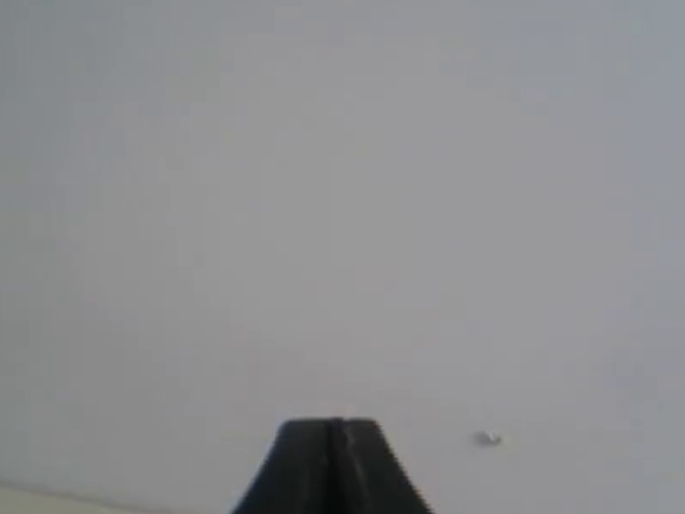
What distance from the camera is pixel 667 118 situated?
0.63 m

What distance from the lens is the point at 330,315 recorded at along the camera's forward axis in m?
0.67

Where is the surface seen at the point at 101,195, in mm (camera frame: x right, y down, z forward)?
(-187, -48, 649)

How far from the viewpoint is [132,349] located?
68.2 centimetres

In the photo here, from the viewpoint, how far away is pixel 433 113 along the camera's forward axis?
2.075 ft

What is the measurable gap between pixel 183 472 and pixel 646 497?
0.39 meters

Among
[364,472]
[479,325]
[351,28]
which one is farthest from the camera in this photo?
[479,325]

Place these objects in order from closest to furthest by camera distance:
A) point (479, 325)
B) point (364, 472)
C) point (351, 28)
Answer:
1. point (364, 472)
2. point (351, 28)
3. point (479, 325)

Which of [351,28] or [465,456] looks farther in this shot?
[465,456]

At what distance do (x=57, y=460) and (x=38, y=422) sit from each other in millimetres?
36

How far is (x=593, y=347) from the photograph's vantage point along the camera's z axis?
2.235 ft

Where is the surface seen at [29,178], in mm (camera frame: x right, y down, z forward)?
(-241, -61, 645)

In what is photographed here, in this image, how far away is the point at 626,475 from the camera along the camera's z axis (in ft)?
2.32

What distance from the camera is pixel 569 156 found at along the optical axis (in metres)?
0.64

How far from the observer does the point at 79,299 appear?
2.201 feet

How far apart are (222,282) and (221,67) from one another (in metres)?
0.17

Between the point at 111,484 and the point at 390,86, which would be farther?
the point at 111,484

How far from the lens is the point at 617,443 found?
701 mm

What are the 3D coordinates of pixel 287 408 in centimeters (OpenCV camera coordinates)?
(-4.5, 12.6, 69.4)

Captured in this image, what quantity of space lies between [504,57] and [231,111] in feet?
0.68

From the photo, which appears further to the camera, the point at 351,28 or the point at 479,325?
the point at 479,325

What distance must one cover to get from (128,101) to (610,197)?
373 mm

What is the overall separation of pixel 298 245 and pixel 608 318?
254mm
